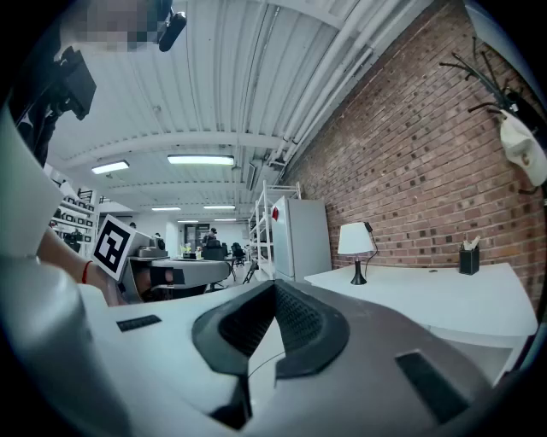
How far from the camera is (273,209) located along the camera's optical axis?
155.9cm

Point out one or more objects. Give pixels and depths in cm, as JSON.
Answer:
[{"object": "lamp", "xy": [356, 248], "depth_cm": 62.2}]

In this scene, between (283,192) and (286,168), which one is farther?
(286,168)

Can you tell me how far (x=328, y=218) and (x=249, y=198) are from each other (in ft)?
10.395

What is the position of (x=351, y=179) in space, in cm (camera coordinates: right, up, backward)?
(78.2, 39.0, -117.8)

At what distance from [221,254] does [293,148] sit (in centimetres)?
249.2

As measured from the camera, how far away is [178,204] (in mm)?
4103

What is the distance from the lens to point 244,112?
157.5 centimetres

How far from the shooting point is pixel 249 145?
6.853ft

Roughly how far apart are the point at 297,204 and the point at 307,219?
20.4 cm

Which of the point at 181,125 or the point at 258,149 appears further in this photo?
the point at 258,149

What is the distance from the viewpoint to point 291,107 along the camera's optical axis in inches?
61.77

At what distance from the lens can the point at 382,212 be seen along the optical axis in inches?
34.57

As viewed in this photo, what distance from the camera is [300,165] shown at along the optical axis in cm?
222.1

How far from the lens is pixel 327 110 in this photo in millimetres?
1333

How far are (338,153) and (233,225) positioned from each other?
12.935ft

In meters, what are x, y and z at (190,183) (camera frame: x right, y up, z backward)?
(-2.545, 1.019, -3.405)

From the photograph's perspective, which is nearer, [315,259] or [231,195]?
[315,259]
